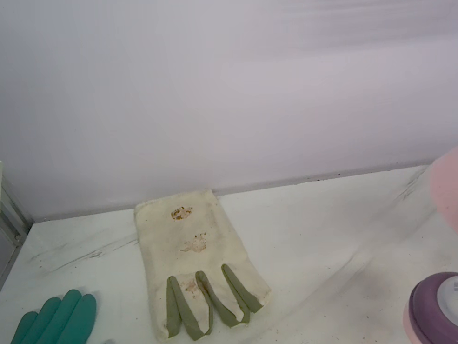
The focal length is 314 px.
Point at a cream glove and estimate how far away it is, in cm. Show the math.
Pixel: (198, 254)
Opposite edges: (145, 277), (247, 253)
Span in pixels = sqrt((247 - 145)**2 + (277 - 253)**2) = 105 px
Real span ~ 13.9 cm
Distance = focal length * real span / span in pixels = 314 * 13.9 / 105 = 41.6 cm
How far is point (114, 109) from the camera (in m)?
0.458
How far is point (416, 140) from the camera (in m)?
0.580
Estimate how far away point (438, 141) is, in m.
0.591
